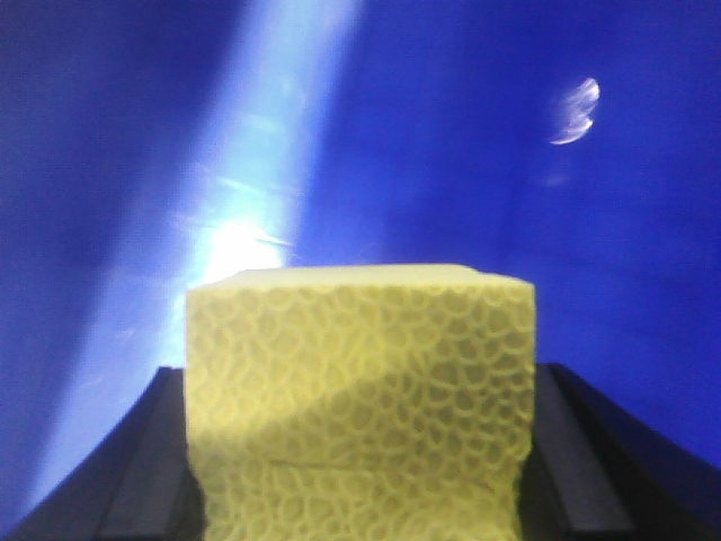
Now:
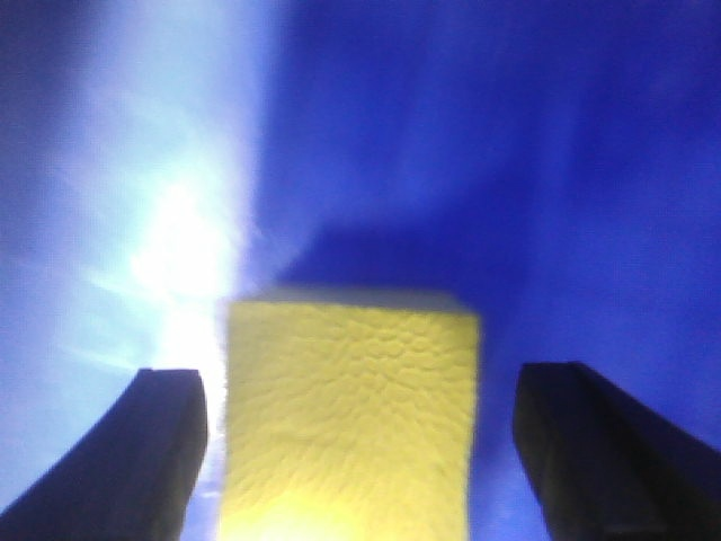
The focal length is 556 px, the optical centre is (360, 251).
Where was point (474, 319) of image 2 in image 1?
moved
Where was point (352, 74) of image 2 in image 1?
[356, 148]
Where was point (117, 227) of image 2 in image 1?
[192, 250]
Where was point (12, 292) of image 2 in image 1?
[116, 295]
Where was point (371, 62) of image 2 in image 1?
[369, 140]
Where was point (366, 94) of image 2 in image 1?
[366, 161]
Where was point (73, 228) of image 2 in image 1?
[161, 250]
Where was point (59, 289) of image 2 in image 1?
[149, 293]
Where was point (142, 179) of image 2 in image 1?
[211, 217]
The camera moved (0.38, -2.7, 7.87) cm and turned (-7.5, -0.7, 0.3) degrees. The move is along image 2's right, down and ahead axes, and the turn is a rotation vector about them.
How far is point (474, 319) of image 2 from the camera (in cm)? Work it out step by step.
Match in image 1: it moved, so can't triangulate
Estimated depth ≈ 13.8 cm
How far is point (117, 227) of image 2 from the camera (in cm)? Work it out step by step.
Match in image 1: (192, 250)
Lens distortion: small
Without the rotation = (192, 250) rotated by (7.5, 0.7, -0.3) degrees = (198, 178)
Parallax in x = 198 − 117 = 81 px
Pixels from centre = 198 − 360 = -162 px
Depth = (focal length × move right − pixels from centre × move ahead) / parallax = (556 × 0.38 − (-162) × 7.87) / 81 = (211.28 − (-1274.94)) / 81 = 1486.22 / 81 = 18.3 cm
